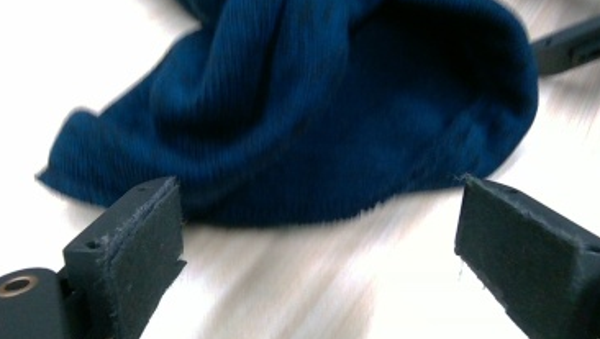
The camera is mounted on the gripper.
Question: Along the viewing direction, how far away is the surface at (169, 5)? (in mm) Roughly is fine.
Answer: Close to 215 mm.

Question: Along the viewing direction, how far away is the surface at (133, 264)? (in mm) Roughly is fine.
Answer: Close to 71 mm.

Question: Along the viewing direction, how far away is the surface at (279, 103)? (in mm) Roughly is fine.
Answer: Close to 124 mm.

